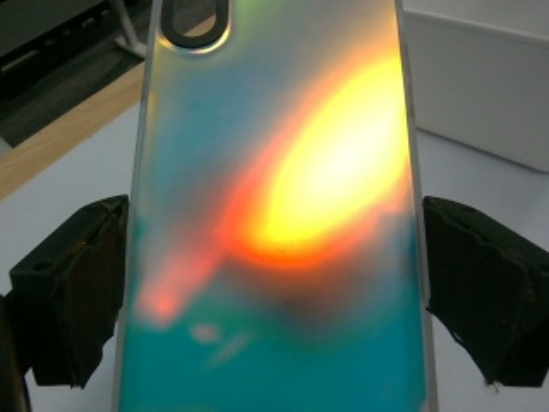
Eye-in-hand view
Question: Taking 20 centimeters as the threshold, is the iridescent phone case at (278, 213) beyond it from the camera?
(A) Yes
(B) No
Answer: (B) No

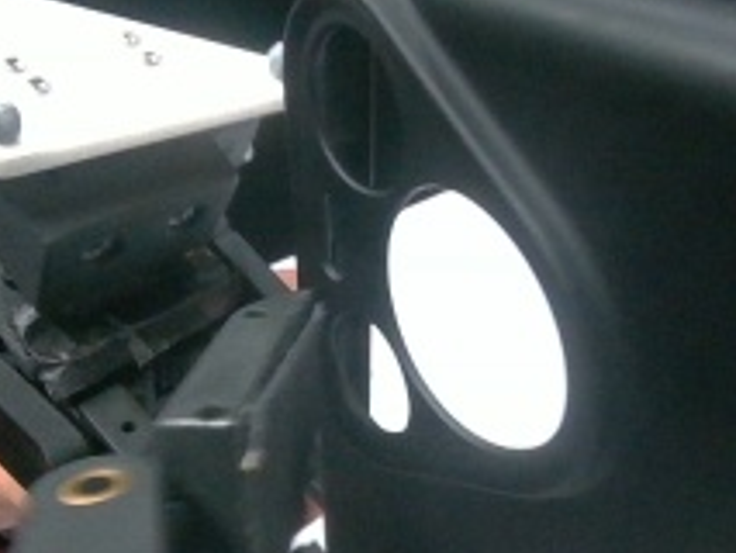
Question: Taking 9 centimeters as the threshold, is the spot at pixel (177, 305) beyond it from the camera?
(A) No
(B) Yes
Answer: (B) Yes

